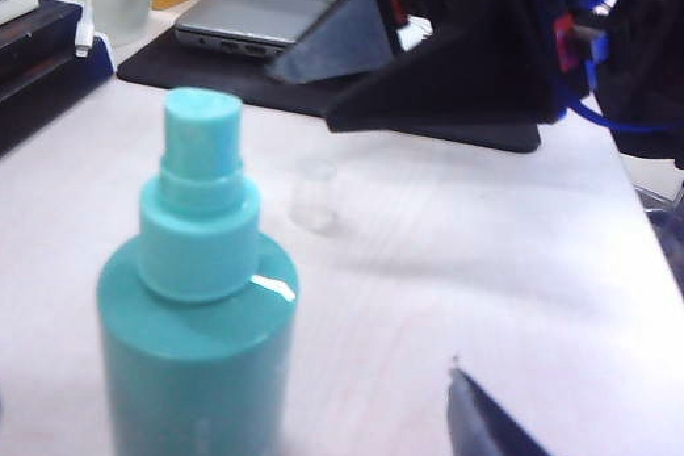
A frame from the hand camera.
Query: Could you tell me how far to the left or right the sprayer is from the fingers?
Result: That's 0.7 centimeters to the left.
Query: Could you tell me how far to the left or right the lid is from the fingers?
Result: That's 2.6 centimeters to the right.
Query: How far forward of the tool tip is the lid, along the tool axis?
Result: Approximately 17.4 centimeters.
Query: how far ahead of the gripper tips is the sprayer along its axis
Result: Looks like 2.9 centimeters.
